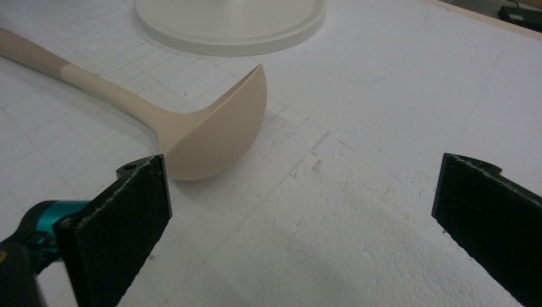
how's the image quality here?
it's a bit soft and grainy, with fairly dull, even lighting.
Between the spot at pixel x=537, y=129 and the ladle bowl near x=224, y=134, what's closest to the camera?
ladle bowl near x=224, y=134
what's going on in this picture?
a beige ladle lies on a scuffed white surface with faint grid lines, near a round white base, with two dark gripper fingers at the sides.
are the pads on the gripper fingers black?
yes, they're black
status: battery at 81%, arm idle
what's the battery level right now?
81%
